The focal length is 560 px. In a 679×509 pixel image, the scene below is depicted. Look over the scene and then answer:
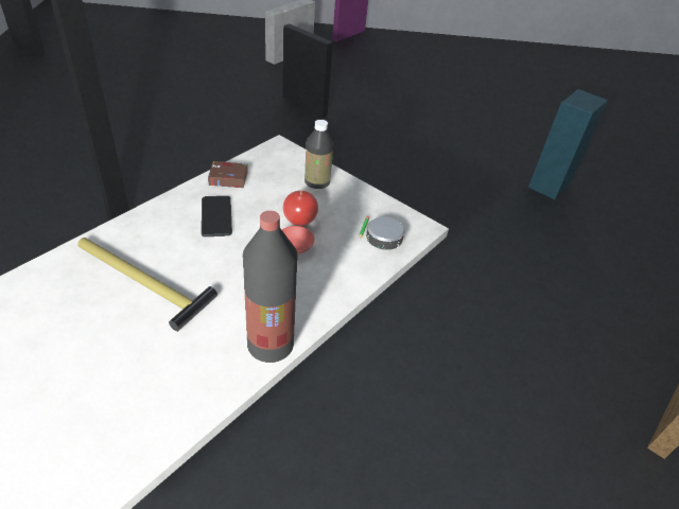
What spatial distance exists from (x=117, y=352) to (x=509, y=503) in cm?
135.4

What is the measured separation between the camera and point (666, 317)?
7.940 feet

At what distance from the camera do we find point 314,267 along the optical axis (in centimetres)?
120.9

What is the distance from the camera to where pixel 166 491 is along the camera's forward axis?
1.699 metres

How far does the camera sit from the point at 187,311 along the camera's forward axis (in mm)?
1057

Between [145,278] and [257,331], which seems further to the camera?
[145,278]

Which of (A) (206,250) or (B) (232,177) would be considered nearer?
(A) (206,250)

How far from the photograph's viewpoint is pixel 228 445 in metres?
1.824

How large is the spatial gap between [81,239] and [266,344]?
1.659 feet

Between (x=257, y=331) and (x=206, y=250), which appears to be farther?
(x=206, y=250)

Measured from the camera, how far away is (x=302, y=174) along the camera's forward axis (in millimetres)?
1458

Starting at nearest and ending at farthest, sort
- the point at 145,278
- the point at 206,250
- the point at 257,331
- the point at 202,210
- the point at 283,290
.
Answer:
the point at 283,290
the point at 257,331
the point at 145,278
the point at 206,250
the point at 202,210

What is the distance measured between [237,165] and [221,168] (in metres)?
0.041

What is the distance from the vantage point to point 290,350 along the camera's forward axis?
1030 mm

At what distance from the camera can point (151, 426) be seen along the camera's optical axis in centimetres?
90.7

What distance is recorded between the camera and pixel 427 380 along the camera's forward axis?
2081 mm

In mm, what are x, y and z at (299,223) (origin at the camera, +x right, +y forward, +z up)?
(-91, 1275, 72)

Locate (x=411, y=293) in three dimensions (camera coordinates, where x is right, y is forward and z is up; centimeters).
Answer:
(30.6, 239.9, -16.6)

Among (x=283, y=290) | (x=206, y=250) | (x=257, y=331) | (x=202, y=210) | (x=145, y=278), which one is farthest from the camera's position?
(x=202, y=210)

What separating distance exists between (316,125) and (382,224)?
28.3 centimetres

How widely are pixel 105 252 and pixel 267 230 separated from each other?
496mm

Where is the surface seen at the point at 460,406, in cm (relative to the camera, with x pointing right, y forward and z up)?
(43.4, 201.1, -54.5)

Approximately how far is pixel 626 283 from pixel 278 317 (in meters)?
2.137
